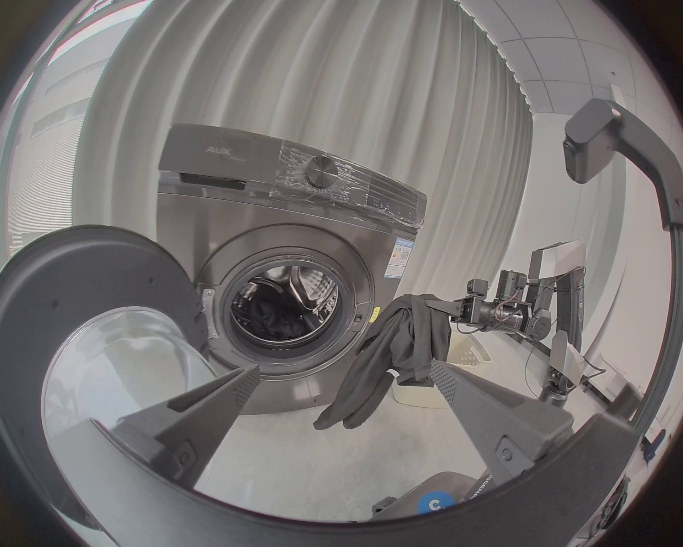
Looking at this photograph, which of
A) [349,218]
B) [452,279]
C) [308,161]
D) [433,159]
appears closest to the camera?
[308,161]

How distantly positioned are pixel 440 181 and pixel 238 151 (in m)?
1.15

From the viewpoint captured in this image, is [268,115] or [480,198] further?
[480,198]

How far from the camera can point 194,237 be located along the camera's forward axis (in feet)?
0.92

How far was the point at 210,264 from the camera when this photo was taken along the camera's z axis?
313mm

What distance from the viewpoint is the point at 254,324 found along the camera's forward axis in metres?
0.56

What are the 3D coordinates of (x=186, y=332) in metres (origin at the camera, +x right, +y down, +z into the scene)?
(-0.268, 0.103, 0.252)

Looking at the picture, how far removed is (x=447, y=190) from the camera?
101.2 centimetres

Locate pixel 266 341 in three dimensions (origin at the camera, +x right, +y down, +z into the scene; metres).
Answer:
(-0.229, 0.208, 0.520)

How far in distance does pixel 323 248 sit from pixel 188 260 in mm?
276

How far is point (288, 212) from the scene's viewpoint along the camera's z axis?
32.6 centimetres

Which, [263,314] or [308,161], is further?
[263,314]

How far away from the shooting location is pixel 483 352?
0.70m

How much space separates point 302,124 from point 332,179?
1.917 feet

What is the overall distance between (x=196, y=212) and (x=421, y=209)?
1.616ft

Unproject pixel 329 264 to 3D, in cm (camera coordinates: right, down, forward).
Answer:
(-2.7, -1.9, 41.5)

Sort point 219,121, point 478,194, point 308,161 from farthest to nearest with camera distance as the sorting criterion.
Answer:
point 478,194 → point 219,121 → point 308,161

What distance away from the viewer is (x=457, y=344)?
868mm

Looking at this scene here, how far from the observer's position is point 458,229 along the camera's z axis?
1.22 metres

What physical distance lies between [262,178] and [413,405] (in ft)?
3.40

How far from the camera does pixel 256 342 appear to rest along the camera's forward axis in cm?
48.9

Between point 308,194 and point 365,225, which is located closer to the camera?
point 308,194

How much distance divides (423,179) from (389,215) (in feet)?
2.49
